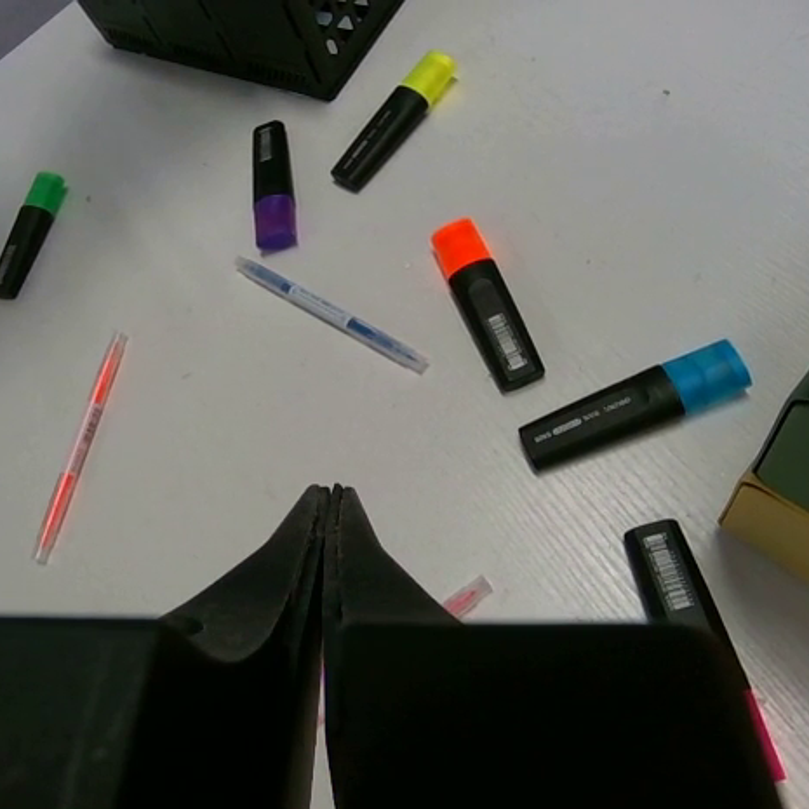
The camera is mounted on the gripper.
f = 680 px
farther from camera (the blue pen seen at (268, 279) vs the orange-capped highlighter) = the blue pen
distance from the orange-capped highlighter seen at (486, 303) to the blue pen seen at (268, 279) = 0.143 meters
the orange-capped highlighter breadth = 0.027 meters
